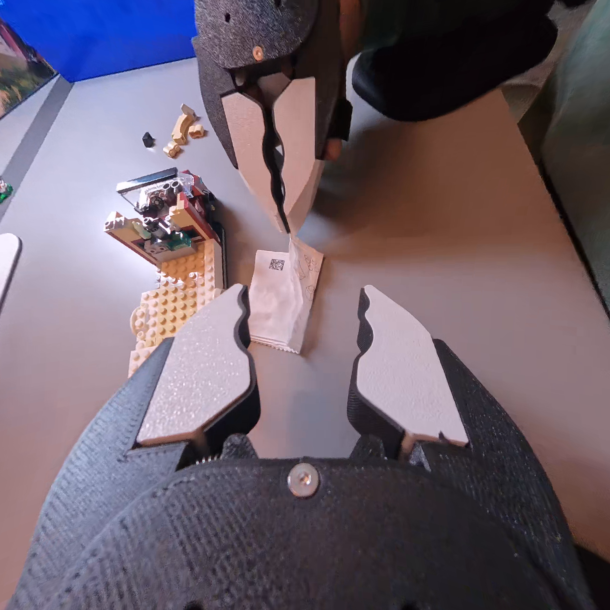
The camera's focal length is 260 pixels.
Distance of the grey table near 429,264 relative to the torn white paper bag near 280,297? 0.113 meters
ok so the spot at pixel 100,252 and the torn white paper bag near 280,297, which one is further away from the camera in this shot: The spot at pixel 100,252
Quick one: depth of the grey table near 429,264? 0.187 meters
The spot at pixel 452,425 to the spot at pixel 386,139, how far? 0.260 meters
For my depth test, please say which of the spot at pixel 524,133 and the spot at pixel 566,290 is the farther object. The spot at pixel 524,133
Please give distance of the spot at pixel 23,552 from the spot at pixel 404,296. 0.304 meters
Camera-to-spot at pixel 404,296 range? 0.182 meters
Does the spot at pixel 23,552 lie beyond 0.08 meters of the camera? Yep
